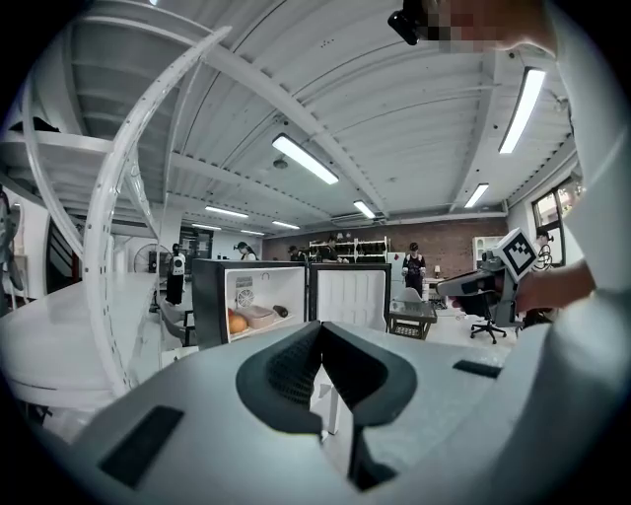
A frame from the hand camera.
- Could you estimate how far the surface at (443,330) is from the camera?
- Around 2.01 m.
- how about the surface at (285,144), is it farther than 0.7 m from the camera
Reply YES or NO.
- YES.
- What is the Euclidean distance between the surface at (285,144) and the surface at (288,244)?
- Around 4.35 m.
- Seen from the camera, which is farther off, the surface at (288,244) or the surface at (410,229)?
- The surface at (288,244).
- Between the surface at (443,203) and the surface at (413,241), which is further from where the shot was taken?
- The surface at (413,241).
